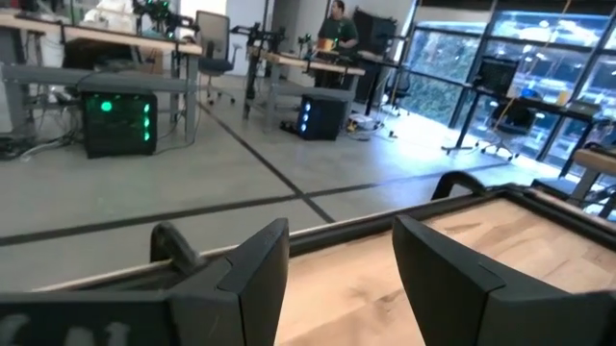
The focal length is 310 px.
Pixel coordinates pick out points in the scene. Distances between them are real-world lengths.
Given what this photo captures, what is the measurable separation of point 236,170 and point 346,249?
1.996m

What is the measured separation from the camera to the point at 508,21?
158.55 inches

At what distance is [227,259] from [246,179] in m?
2.177

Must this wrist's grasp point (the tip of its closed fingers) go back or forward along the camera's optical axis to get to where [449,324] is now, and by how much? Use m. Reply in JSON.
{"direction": "back", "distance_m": 0.039}

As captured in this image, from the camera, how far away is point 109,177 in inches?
76.19

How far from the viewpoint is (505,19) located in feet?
13.285

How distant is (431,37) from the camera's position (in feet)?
15.321

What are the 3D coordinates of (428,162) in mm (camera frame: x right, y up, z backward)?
(1250, 142, -3306)

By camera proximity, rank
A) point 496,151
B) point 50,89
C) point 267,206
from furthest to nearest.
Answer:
point 496,151 > point 50,89 > point 267,206

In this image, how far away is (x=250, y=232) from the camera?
1654 millimetres

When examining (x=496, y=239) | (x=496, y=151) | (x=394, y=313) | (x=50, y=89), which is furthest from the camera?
(x=496, y=151)

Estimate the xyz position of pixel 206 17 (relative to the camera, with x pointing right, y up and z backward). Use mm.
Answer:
(-959, 1454, -2836)

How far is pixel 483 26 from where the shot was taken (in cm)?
419.4

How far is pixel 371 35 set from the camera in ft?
13.031

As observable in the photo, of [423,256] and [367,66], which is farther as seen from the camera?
[367,66]

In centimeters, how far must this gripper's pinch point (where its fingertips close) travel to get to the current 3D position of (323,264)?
27.8

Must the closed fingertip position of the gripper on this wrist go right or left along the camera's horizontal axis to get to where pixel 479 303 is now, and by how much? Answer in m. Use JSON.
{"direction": "right", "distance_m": 0.022}

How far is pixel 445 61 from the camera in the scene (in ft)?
15.003

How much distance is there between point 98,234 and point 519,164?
14.148 feet

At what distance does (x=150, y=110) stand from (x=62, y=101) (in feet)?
1.992

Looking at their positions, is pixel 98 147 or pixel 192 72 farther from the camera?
pixel 192 72

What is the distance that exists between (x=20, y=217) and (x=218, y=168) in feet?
3.605

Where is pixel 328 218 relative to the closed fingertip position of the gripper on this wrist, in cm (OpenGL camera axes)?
(9.7, -24.1, -180.7)

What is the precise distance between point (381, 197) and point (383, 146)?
4.379ft

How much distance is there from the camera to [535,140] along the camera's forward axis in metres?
3.725

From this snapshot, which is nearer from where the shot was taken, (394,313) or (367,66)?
(394,313)

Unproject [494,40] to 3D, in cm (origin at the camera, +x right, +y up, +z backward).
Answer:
(246.4, 182.5, -415.4)
